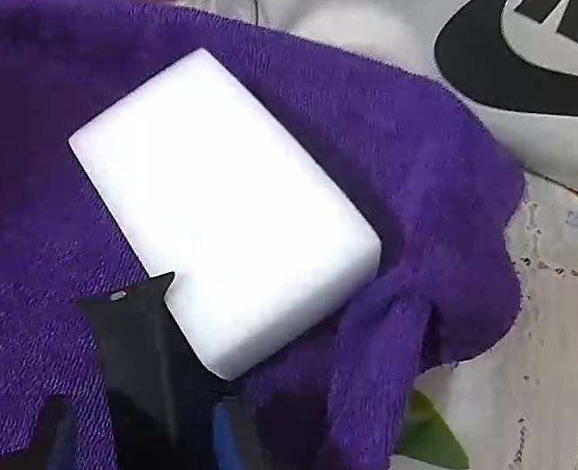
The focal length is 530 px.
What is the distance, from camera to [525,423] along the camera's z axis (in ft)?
0.486

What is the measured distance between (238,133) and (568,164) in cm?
12.4

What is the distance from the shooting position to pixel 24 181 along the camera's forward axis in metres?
0.165

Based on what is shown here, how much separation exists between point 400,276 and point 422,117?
0.056m

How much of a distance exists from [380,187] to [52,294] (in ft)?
0.333

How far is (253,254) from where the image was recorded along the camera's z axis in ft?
0.396

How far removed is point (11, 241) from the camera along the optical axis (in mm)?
153

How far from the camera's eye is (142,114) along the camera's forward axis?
0.141m

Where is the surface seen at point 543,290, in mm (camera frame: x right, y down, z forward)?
(91, 17, 170)

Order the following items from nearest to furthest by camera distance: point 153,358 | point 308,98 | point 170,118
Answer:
1. point 153,358
2. point 170,118
3. point 308,98

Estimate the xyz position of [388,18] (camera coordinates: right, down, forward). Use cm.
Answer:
(3.5, -6.8, 16.0)

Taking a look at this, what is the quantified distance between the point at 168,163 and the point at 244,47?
5.7cm

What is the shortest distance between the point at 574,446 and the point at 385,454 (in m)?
0.087

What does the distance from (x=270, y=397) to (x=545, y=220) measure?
0.402 feet

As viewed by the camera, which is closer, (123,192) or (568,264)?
(123,192)

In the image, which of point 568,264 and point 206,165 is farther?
point 568,264

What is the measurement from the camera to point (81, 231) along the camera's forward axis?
0.517 ft

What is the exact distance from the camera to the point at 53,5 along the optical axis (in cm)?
17.3

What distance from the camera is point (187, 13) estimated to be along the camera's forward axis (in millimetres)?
170

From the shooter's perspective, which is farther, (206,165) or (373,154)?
(373,154)

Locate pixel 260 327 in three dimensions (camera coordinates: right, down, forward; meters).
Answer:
(-0.006, 0.021, 0.118)

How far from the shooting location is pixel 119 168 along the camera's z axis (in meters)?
0.135

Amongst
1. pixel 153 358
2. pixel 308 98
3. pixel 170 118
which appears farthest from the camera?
pixel 308 98
